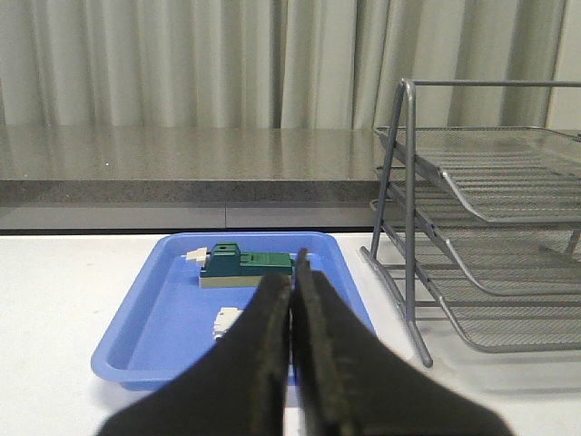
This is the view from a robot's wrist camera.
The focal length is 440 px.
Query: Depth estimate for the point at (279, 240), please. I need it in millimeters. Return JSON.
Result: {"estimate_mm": 687}
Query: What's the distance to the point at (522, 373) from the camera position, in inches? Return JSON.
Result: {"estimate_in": 17}
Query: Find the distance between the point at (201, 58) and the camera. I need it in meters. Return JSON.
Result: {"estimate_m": 1.25}
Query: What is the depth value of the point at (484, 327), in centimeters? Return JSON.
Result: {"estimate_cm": 49}
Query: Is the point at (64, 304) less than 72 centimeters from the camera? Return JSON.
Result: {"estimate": true}
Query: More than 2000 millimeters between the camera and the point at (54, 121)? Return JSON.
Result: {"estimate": false}
